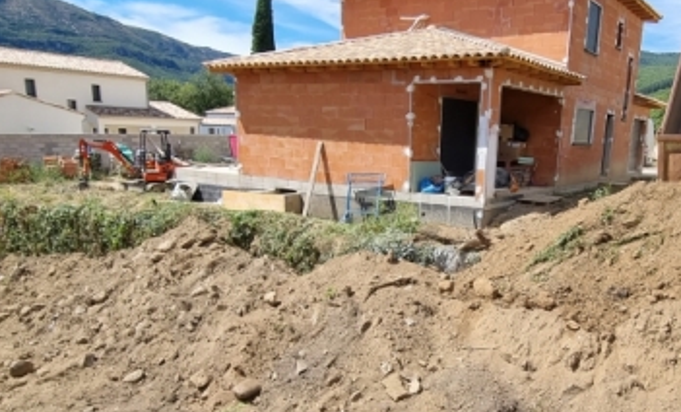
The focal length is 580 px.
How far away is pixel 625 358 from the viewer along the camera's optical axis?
5877 millimetres

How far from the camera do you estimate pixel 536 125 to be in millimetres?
14820

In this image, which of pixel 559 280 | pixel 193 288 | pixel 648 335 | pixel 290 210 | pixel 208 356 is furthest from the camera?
pixel 290 210

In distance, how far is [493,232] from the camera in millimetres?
9791

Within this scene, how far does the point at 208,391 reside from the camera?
25.8 feet

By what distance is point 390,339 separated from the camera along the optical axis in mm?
7173

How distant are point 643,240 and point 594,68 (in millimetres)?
9678

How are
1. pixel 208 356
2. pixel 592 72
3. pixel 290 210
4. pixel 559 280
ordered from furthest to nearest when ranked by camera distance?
1. pixel 592 72
2. pixel 290 210
3. pixel 208 356
4. pixel 559 280

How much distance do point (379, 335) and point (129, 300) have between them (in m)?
5.19

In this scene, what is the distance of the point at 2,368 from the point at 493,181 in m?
8.90

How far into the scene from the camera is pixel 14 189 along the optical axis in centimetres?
1680

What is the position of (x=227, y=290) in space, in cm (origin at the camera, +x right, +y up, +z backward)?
(-175, -140, -972)

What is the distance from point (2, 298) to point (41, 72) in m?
34.2

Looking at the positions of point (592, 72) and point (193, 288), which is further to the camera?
point (592, 72)

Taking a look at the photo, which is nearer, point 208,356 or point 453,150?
point 208,356

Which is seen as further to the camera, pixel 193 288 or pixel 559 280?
pixel 193 288

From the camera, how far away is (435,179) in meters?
12.5

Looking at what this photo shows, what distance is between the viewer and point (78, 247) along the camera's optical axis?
13411mm

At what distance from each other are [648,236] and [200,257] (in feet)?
24.3

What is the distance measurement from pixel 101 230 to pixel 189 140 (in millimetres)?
15572

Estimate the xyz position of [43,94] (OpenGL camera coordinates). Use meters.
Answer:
(-19.07, 7.04, -43.50)

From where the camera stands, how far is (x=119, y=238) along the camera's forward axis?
41.4 feet

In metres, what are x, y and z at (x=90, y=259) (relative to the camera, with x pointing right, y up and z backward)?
(-4.96, -1.16, -12.80)
